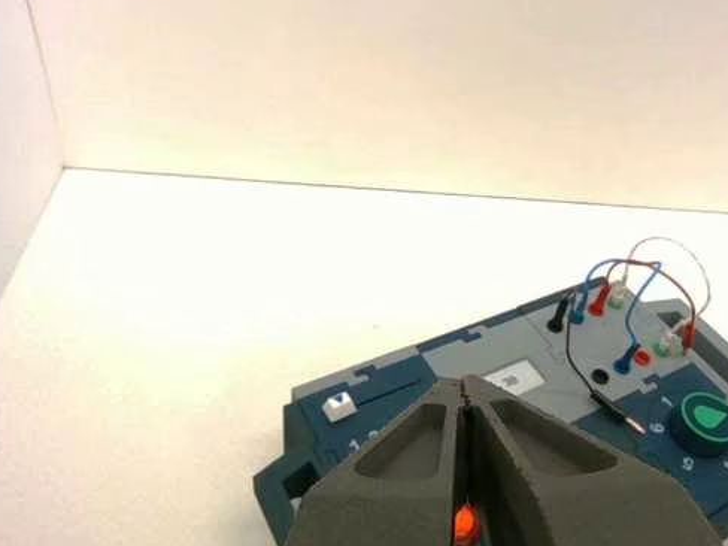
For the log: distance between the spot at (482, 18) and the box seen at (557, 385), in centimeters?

37.4cm

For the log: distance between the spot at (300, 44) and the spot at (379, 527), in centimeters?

63.5cm

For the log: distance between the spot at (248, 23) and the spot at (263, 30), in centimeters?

1.5cm

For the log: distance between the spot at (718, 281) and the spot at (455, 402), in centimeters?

69.1cm

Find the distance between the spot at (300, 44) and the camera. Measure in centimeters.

65.1cm

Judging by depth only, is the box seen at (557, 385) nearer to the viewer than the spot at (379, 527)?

No

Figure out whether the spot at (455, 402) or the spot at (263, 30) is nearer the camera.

The spot at (455, 402)

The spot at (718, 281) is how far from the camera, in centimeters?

69.2cm

